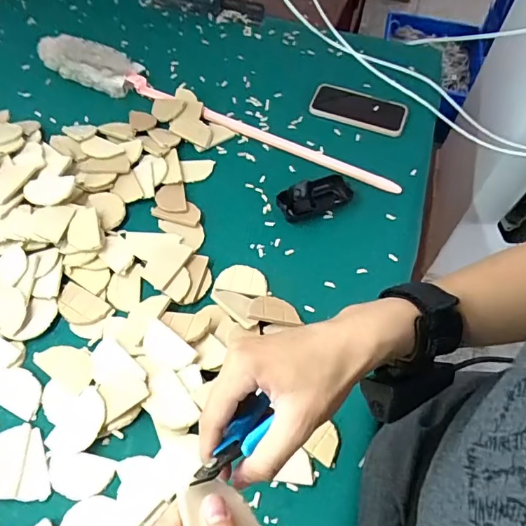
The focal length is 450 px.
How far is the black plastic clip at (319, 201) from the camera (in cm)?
65.6
